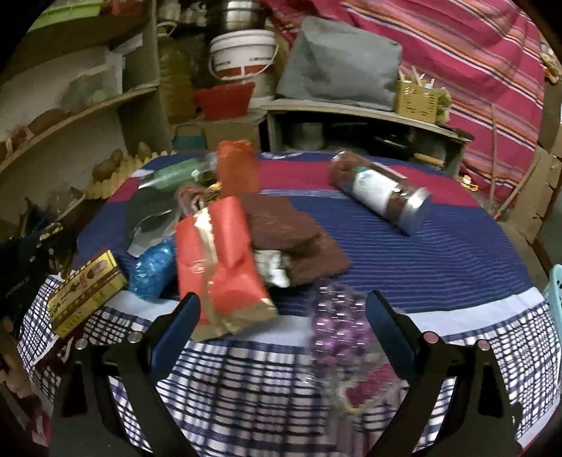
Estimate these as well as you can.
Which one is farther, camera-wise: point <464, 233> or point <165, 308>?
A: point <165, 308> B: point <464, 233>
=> B
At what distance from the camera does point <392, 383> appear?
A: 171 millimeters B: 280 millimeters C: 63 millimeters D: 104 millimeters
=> D
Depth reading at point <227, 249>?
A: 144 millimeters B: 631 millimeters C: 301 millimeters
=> A
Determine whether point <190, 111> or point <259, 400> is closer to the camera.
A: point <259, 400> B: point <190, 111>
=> A
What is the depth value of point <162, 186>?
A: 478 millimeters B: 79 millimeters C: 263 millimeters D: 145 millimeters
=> C
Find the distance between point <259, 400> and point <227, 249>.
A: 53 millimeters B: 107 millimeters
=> B
